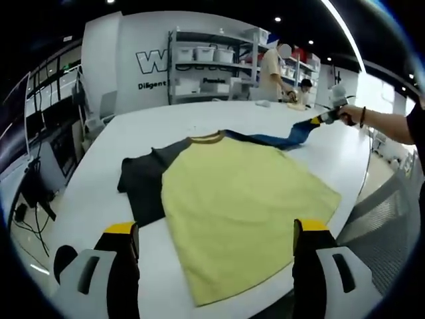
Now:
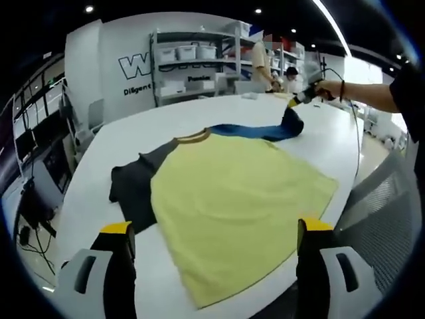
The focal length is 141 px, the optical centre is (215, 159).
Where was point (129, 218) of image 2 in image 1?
[136, 211]
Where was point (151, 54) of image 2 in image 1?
[168, 51]
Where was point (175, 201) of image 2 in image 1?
[185, 198]
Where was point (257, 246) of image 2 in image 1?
[261, 249]
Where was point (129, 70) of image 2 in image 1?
[145, 65]
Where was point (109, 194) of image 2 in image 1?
[117, 184]
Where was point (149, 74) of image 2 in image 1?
[165, 71]
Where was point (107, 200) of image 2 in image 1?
[115, 190]
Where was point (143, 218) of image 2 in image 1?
[152, 211]
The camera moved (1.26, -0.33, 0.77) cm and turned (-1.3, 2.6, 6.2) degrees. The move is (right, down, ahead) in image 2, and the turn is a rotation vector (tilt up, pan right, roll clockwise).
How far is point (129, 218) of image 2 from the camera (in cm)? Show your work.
Match in image 1: (136, 211)
Lens distortion: too large to triangulate
Depth by eye ≈ 20.5 cm
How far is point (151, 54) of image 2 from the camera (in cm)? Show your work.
Match in image 1: (168, 51)
Lens distortion: too large to triangulate
Depth by eye ≈ 184.0 cm
